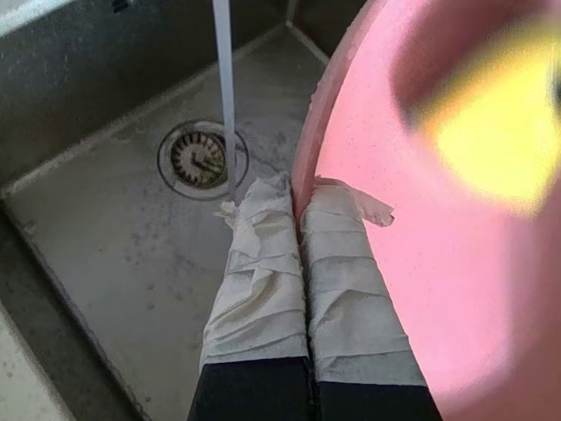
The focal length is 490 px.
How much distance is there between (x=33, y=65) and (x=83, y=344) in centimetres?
28.9

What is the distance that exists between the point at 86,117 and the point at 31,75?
103mm

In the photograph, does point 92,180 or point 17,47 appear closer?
point 17,47

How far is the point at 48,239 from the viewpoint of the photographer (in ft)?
1.848

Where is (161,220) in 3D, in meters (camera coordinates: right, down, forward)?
(-0.145, 0.012, 0.592)

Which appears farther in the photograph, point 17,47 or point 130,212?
point 130,212

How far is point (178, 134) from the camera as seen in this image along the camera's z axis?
0.637 meters

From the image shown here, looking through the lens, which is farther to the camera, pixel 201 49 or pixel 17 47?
pixel 201 49

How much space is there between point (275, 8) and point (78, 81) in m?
0.290

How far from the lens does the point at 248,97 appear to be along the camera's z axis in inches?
26.31

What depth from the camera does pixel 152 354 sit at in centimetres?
53.6

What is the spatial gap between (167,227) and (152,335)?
0.424ft

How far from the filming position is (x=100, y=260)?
56.4 cm

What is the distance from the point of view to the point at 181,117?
645mm

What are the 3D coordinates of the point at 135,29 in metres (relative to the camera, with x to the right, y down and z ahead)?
(-0.158, -0.198, 0.528)

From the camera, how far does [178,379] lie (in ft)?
1.739

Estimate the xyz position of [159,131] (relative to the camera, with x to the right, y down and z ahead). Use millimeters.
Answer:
(-157, -104, 633)

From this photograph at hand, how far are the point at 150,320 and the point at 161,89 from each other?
0.294m

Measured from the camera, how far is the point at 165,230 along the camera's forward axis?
0.588 m

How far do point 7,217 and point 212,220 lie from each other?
242mm

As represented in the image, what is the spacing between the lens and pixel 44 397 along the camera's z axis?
304 mm
